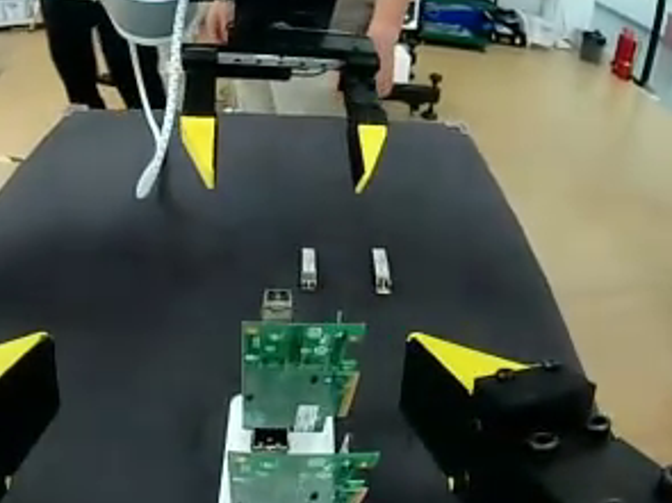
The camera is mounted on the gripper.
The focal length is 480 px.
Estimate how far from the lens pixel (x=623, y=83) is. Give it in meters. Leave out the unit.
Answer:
3.4
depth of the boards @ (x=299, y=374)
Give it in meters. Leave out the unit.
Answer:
0.3
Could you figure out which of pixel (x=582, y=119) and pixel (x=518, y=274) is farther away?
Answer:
pixel (x=582, y=119)
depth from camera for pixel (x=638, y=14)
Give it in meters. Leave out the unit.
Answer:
3.4
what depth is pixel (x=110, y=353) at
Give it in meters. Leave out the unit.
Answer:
0.4
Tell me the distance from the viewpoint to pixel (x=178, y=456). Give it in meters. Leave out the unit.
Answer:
0.3
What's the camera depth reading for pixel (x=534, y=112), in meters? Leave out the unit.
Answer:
2.7
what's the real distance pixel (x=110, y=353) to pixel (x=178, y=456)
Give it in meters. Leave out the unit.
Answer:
0.1
